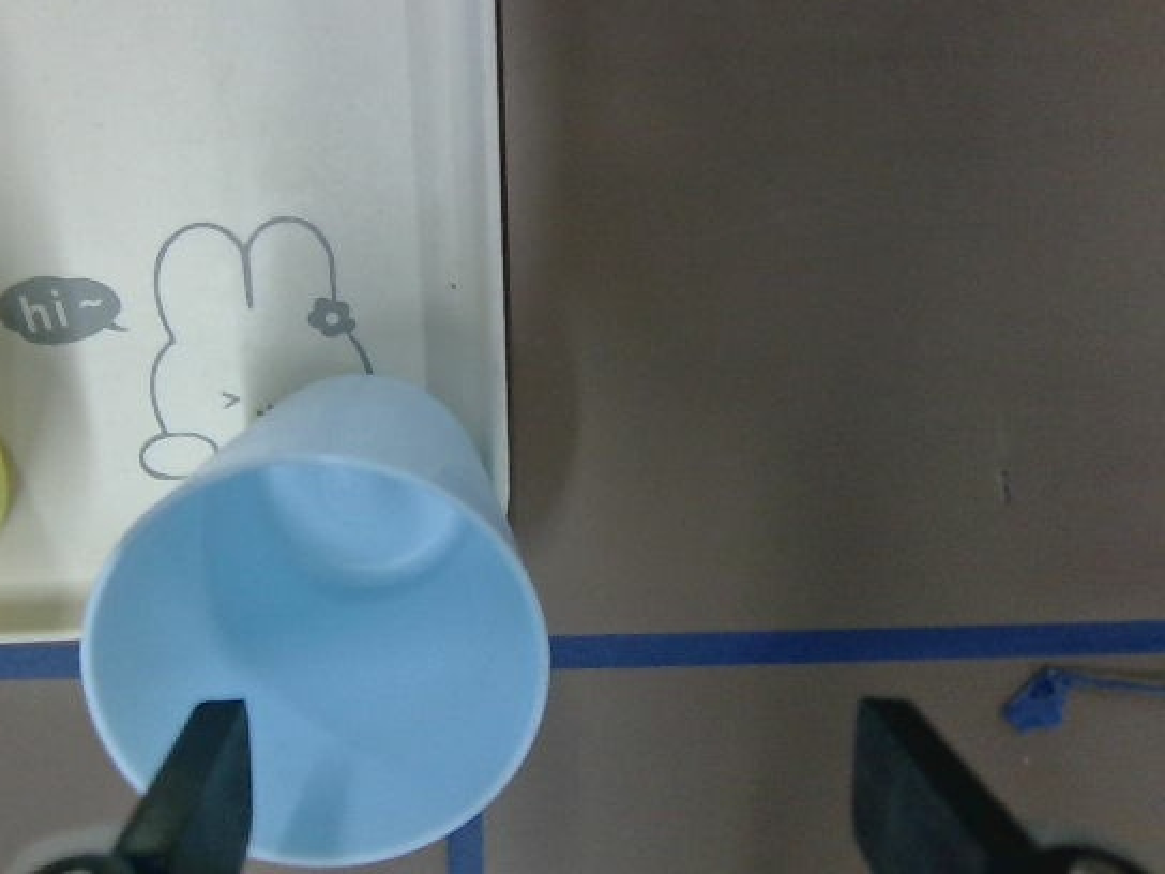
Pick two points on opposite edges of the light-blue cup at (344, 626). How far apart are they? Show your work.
True size ≈ 7.7 cm
Edges: (106, 746), (512, 543)
Size in the image = sqrt((512 - 106)^2 + (746 - 543)^2) = 454 px
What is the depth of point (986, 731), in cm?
27.2
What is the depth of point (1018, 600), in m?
0.261
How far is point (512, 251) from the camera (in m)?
0.233
